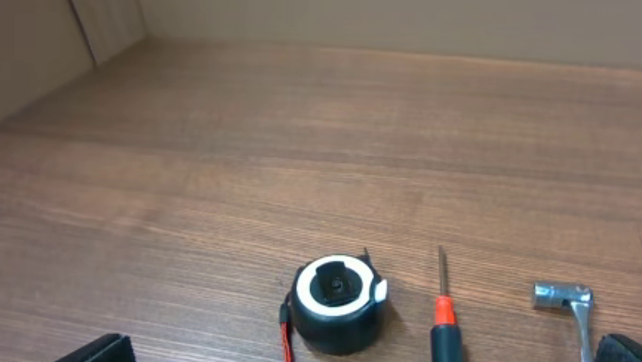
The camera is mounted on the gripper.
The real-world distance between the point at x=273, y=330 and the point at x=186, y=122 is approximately 12 inches.
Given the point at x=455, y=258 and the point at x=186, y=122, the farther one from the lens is the point at x=186, y=122.
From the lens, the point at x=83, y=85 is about 25 inches away.
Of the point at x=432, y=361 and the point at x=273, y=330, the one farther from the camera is the point at x=273, y=330.
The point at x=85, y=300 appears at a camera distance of 13 inches.
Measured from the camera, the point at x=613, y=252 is 12 inches away.
